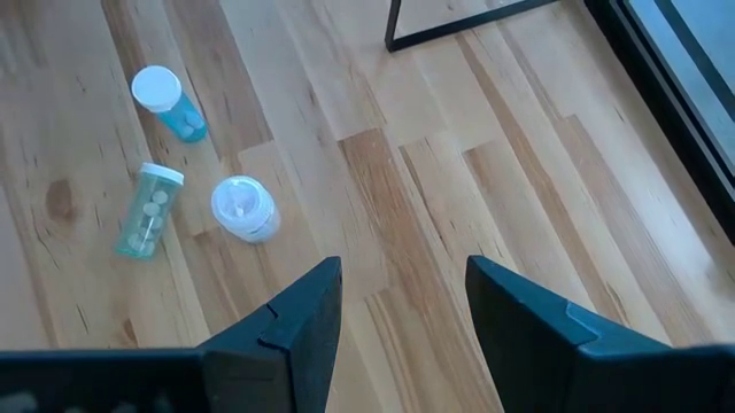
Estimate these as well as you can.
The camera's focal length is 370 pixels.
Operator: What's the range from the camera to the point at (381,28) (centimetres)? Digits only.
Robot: 32.1
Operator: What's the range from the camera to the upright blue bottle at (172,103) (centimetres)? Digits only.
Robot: 22.6
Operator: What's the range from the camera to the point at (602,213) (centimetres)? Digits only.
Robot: 30.6
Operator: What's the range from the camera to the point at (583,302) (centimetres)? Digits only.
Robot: 28.8
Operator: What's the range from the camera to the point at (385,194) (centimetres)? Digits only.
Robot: 28.7
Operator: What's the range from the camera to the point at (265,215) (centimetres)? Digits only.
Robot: 22.4
